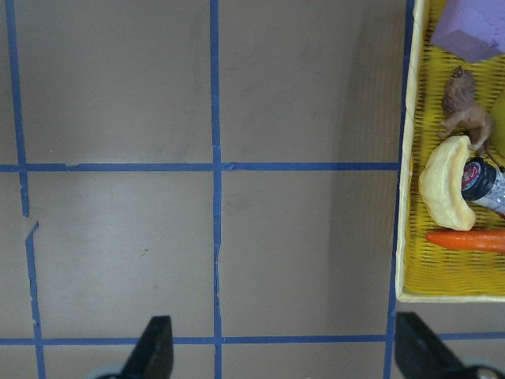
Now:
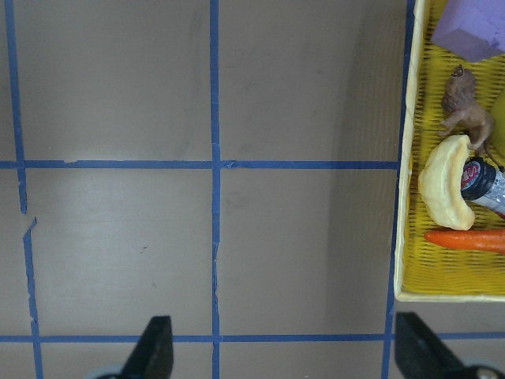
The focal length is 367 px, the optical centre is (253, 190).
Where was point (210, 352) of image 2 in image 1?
[212, 354]
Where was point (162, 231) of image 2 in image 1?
[164, 234]
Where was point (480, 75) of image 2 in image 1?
[480, 76]
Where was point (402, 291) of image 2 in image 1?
[403, 292]
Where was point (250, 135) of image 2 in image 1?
[251, 137]
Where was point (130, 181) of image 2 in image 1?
[131, 183]
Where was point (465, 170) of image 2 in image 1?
[466, 170]
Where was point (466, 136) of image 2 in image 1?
[466, 137]
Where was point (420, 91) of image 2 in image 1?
[420, 92]
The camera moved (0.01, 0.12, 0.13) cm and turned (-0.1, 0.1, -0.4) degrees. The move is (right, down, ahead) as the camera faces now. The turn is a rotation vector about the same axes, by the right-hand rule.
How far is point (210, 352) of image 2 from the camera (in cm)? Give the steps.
In image 1: (212, 354)
Lens distortion: small
With the camera's turn undone = (212, 354) rotated by (0.1, -0.1, 0.4) degrees = (210, 353)
Disparity in y = 353 - 352 = 1 px, too small to triangulate
Depth by eye: about 49.9 cm
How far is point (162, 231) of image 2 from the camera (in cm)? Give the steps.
In image 1: (164, 234)
Lens distortion: small
With the camera's turn undone = (164, 234) rotated by (0.1, -0.1, 0.4) degrees = (163, 233)
Disparity in y = 233 - 231 = 2 px, too small to triangulate
Depth by eye: about 47.1 cm
